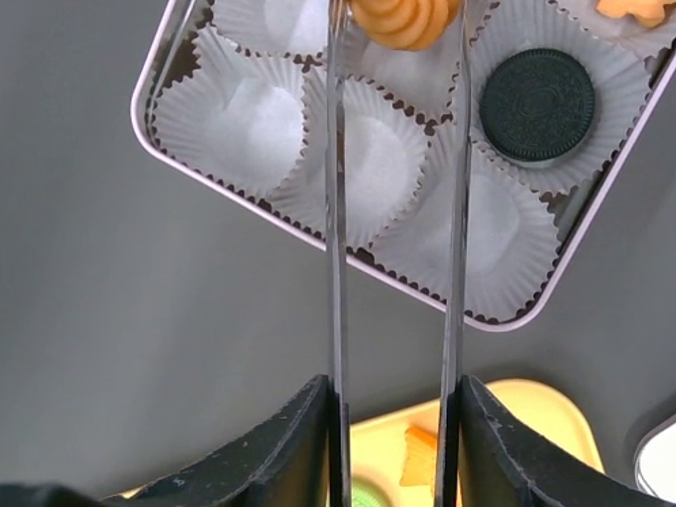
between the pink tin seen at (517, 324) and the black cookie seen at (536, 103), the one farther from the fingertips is the black cookie.
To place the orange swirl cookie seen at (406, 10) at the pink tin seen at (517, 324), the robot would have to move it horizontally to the right in the image.
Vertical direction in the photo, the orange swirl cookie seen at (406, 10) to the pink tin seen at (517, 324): down.
